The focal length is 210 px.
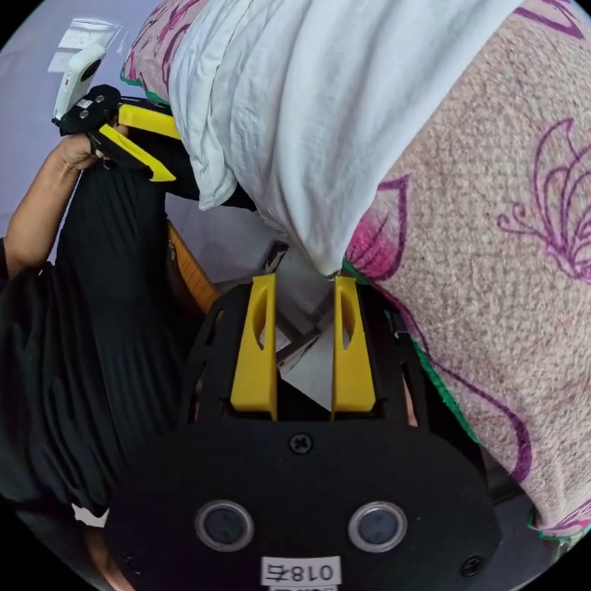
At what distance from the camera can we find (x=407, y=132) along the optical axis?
0.218 feet

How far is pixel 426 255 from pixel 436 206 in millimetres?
24

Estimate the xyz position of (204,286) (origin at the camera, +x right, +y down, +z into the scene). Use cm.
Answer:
(-15.2, -1.3, 34.2)

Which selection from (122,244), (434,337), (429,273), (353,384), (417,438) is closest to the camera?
(417,438)

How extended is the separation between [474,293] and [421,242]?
0.116 feet

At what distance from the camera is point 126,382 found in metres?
0.199

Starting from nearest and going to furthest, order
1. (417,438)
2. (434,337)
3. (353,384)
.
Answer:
1. (417,438)
2. (353,384)
3. (434,337)

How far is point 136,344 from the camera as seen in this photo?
22.9cm

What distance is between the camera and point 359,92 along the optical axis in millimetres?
63

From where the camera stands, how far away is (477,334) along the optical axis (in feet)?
0.275

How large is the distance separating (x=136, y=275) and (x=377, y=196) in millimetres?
326

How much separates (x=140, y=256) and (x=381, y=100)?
0.350 metres

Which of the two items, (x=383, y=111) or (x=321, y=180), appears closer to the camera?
(x=383, y=111)

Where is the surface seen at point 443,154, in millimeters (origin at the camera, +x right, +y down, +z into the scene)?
(61, -57, 63)

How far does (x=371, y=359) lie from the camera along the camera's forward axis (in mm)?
73

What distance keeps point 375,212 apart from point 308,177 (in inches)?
1.59

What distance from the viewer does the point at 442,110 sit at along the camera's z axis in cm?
5.3

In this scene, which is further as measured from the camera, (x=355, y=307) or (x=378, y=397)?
(x=355, y=307)

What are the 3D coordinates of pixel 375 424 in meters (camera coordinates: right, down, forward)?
(0.021, 0.035, 0.050)

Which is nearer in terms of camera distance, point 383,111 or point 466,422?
point 383,111

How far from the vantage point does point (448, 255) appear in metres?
0.081

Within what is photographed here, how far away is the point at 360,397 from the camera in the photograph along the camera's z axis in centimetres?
6.3

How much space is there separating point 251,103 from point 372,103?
0.245 ft
